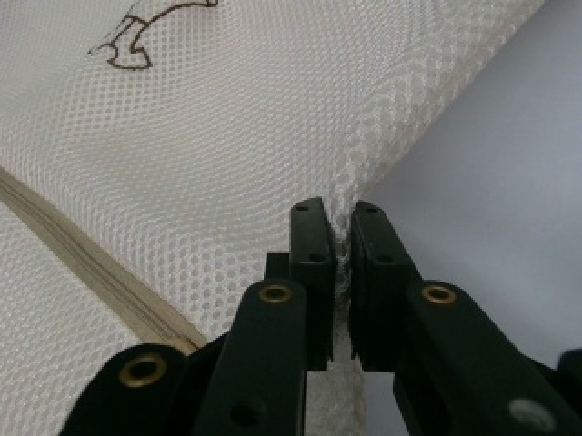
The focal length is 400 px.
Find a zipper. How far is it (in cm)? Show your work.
Location: (51, 237)
Endpoints: (40, 239), (63, 213)
Span in pixels = sqrt((63 - 40)^2 + (239 - 213)^2) = 35 px
Actual span ≈ 1.5 cm
Depth = focal length * actual span / span in pixels = 400 * 1.5 / 35 = 17.1 cm
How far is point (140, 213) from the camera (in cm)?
16.3
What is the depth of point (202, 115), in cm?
19.0
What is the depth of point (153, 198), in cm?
16.8
